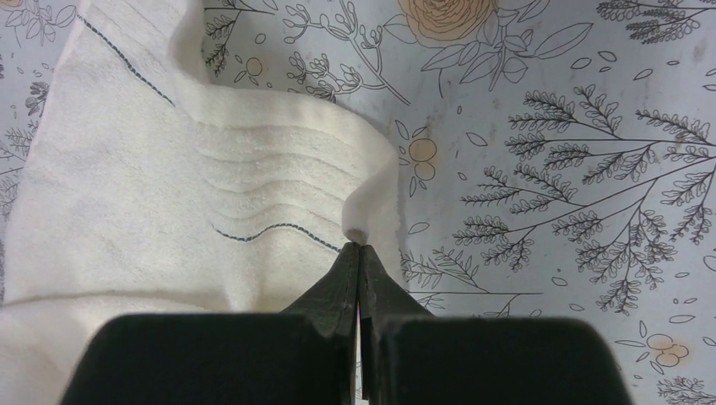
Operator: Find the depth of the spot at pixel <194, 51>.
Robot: 7.4 inches
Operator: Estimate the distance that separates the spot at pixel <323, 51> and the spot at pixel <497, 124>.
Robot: 3.3 inches
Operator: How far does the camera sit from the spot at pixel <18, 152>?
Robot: 10.4 inches
